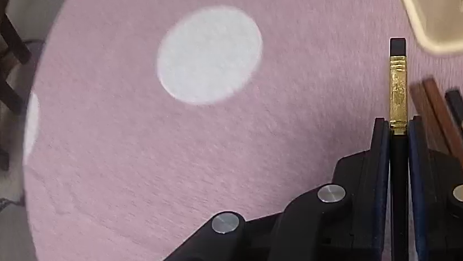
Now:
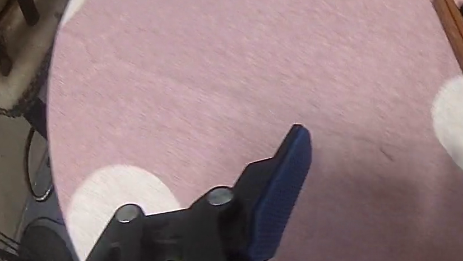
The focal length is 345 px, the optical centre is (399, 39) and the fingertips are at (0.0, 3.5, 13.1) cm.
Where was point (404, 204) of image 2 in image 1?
out of view
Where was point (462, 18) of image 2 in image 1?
[450, 115]
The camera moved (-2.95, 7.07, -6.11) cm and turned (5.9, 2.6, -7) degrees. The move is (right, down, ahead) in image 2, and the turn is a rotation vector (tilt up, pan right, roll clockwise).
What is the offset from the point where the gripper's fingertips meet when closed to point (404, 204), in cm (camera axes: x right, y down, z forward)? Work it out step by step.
Match in image 1: out of view, so can't triangulate
Depth by eye ≈ 14.0 cm
Right of the camera ≈ 0.3 cm
Down from the camera ≈ 7.3 cm
Offset = (right, down, depth) - fingertips = (0.3, 7.3, 14.0) - (0.0, 3.5, 13.1) = (0.3, 3.8, 0.9) cm
Is that point where the fingertips would close? no
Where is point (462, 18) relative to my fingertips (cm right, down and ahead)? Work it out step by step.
Match in image 1: (450, 115)
Lens distortion: small
With the camera's turn undone = (450, 115) rotated by (-5.9, -2.6, 7) degrees = (423, 158)
Shift in y = 158 - 18 = 140 px
Pixels from centre = 158 - 39 = 119 px
Depth = (focal length * move down - pixels from centre * move ahead) / shift = (345 * 7.07 - 119 * (-6.11)) / 140 = (2439.15 - (-727.09)) / 140 = 3166.24 / 140 = 22.6 cm
Right of the camera = (x - centre x) * depth / focal length = (462 - 399) * 22.6 / 345 = 4.1 cm
Down from the camera = (y - centre y) * depth / focal length = (18 - 39) * 22.6 / 345 = -1.4 cm
Offset = (right, down, depth) - fingertips = (4.1, -1.4, 22.6) - (0.0, 3.5, 13.1) = (4.1, -4.9, 9.5) cm
Is that point where the fingertips would close? no
